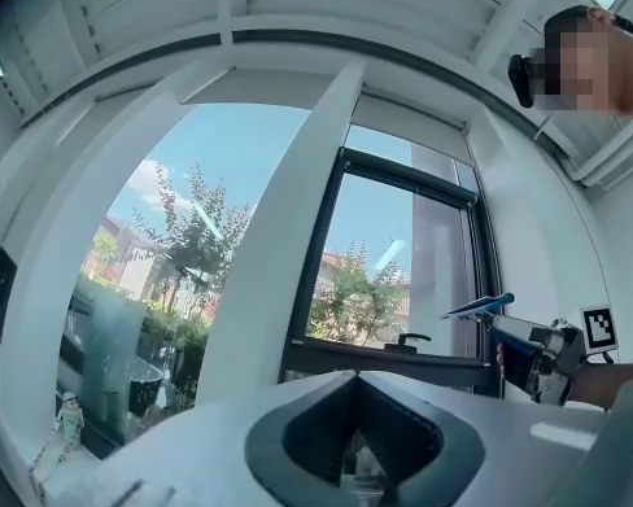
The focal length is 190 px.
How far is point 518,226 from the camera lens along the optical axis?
1.723ft

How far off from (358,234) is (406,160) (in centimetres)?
53.1

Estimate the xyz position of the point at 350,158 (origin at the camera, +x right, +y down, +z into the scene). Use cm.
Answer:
(13.8, -41.6, 81.3)

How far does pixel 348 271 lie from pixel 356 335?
242mm

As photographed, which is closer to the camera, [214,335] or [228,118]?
[214,335]

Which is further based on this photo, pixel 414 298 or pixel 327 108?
pixel 414 298

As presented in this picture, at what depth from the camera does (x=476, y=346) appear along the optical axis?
20.72 inches

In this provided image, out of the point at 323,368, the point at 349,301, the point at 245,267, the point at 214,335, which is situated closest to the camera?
the point at 214,335

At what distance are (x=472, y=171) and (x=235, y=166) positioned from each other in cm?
121.8

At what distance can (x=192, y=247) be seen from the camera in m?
0.73

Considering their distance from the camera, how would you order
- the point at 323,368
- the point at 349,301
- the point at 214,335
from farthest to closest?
the point at 349,301, the point at 323,368, the point at 214,335

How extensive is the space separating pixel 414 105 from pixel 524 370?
1.48 m

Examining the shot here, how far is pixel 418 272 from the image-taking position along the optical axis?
0.76 m

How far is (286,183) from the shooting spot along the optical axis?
0.40 meters

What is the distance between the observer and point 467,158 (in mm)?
857

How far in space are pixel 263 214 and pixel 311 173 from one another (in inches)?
7.19

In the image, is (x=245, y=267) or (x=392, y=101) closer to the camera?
(x=245, y=267)

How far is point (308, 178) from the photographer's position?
0.44m

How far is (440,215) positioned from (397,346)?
727 millimetres

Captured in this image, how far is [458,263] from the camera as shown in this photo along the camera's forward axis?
776 mm

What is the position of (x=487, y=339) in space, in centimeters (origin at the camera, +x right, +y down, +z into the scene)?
(61.8, 30.7, 50.3)

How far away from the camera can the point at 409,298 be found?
709 mm

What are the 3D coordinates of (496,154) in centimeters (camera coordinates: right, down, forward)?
(88.6, -55.1, 70.6)
